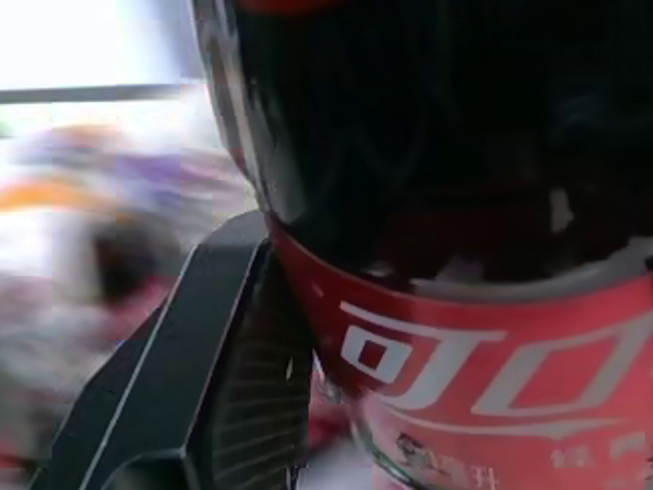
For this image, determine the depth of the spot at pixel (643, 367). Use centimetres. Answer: 6.0 centimetres
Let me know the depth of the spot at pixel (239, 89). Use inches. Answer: 2.4 inches
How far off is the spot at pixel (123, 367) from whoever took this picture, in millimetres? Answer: 68 millimetres
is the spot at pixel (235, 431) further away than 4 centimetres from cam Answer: yes
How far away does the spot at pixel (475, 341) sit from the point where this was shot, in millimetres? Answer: 60 millimetres
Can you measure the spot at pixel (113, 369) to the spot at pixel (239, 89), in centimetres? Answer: 2.5 centimetres
